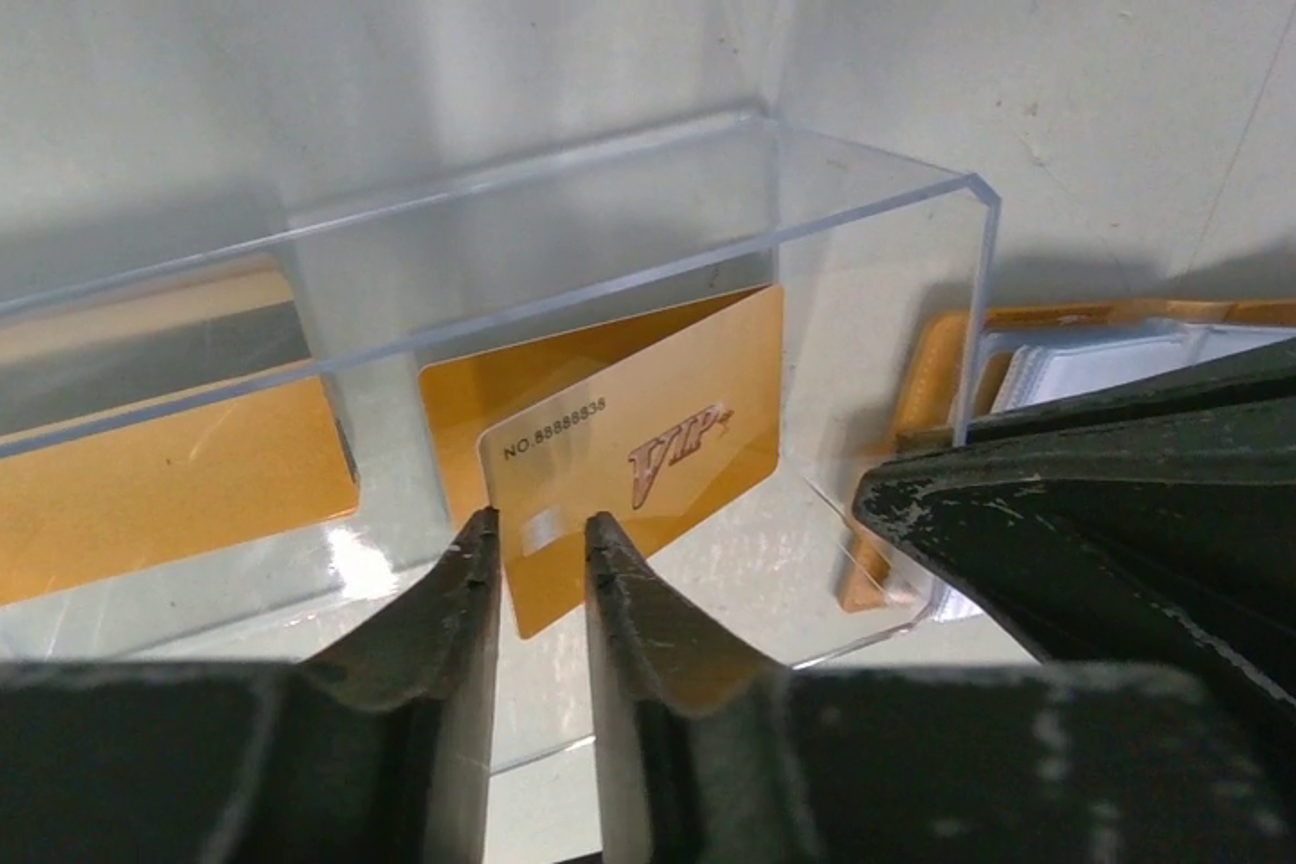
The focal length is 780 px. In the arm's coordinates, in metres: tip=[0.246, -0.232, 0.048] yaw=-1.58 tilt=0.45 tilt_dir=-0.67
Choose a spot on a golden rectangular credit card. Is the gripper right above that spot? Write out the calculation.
Golden rectangular credit card: pixel (648, 441)
Going straight down, the gripper lands at: (540, 516)
Gap right in the image ≈ 0.027 m
Gap up in the image ≈ 0.006 m
Image right, in the arm's axes = (cos(yaw), sin(yaw)) = (cos(-1.58), sin(-1.58)) = (-0.009, -1.000)
Image up, in the arm's axes = (-sin(yaw), cos(yaw)) = (1.000, -0.009)
Move = gap right · image right + gap up · image up = 0.027 · (-0.009, -1.000) + 0.006 · (1.000, -0.009) = (0.006, -0.027) m
New position = tip + move = (0.246, -0.232) + (0.006, -0.027) = (0.252, -0.259) m
Length of the move = √(0.006² + (-0.027)²) = 0.028 m
Lined up (within 0.02 m)? 0.028 ≥ 0.02, so no
